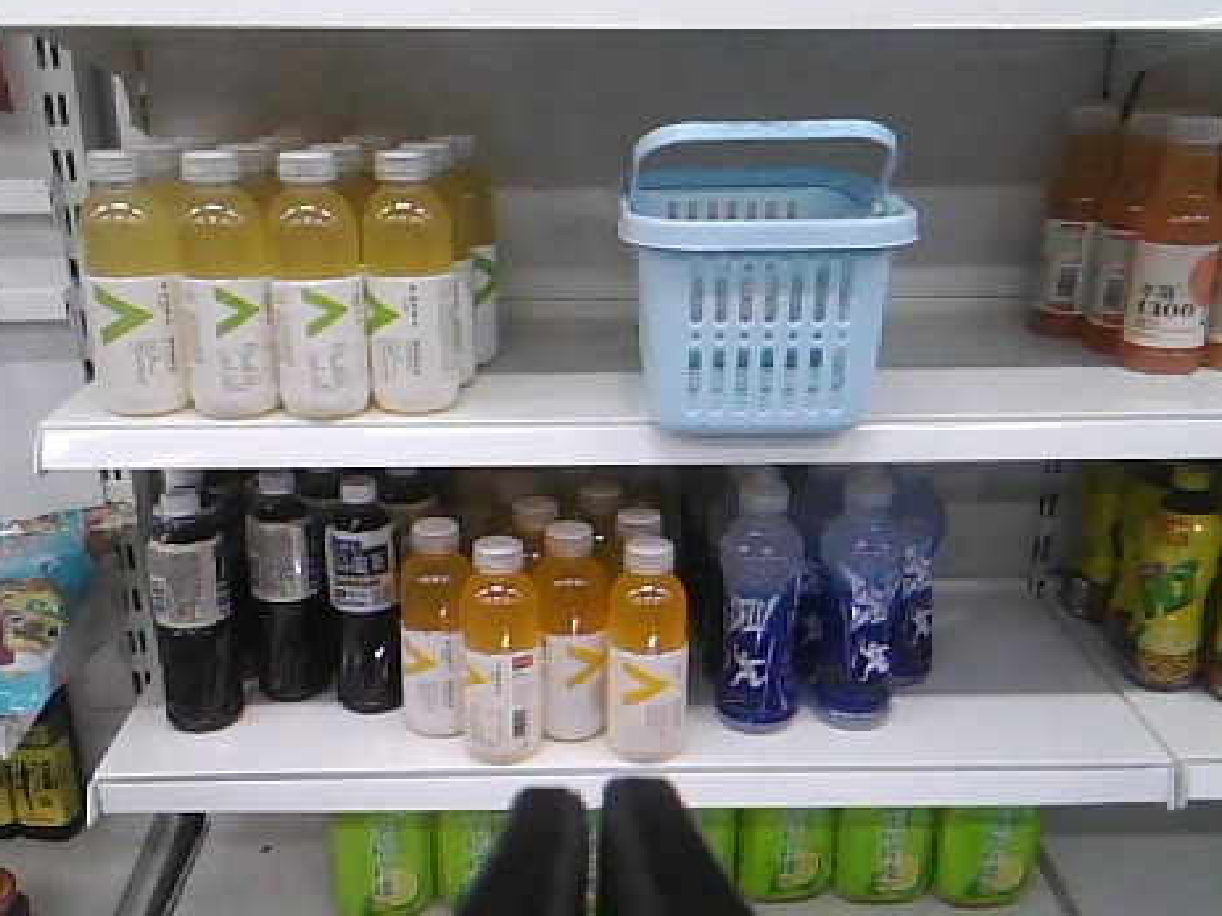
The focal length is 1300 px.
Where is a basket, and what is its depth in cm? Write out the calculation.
Pixel: (761, 262)
Endpoints: (640, 280), (889, 275)
Apparent span = √((889 - 640)² + (280 - 275)²) = 249 px
True span ≈ 16.3 cm
Distance from the camera = focal length · true span / apparent span = 1300 · 16.3 / 249 = 85.1 cm
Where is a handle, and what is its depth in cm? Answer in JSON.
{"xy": [824, 125], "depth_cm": 83.1}
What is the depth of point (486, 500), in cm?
119.5
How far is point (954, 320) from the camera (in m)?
1.229
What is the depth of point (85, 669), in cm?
138.4
